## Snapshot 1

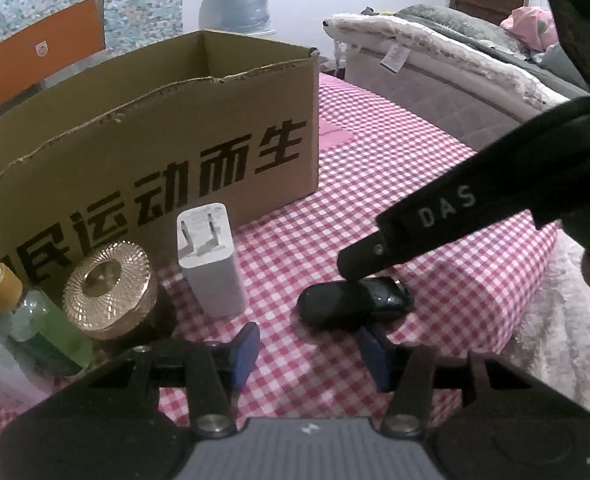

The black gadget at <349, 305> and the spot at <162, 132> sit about 0.13 m from each other.
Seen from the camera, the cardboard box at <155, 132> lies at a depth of 0.15 m.
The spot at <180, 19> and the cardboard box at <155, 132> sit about 1.90 m from each other.
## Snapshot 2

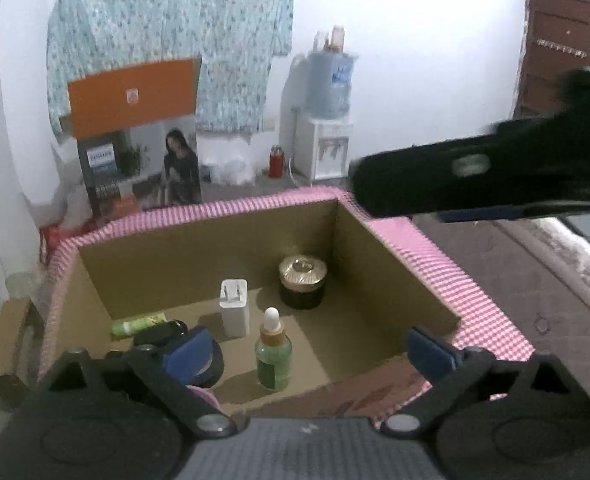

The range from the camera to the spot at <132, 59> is 1.39 m.
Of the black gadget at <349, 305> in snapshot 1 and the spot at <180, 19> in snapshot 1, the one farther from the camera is the spot at <180, 19> in snapshot 1.
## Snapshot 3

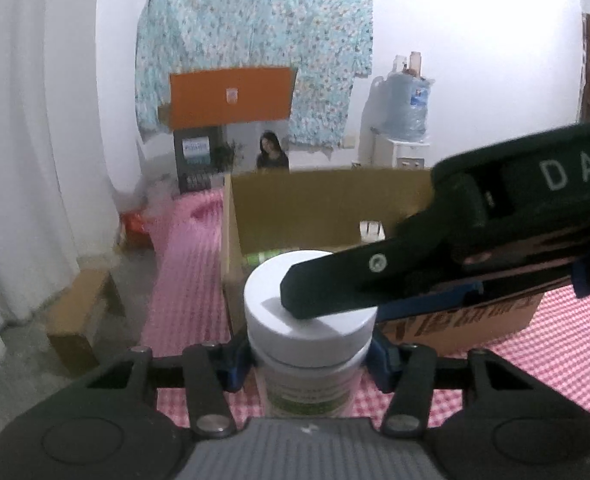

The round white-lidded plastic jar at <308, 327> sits 0.10 m from the camera.
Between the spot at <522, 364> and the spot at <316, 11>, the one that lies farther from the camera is the spot at <316, 11>.
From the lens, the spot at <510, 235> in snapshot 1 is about 0.22 m away.
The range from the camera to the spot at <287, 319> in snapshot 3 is 0.10 m.
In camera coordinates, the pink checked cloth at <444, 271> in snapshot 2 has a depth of 0.46 m.
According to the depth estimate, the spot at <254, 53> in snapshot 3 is 1.65 m from the camera.
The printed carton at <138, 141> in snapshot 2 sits 1.03 m from the camera.
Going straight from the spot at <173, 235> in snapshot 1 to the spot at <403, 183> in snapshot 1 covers 0.19 m.
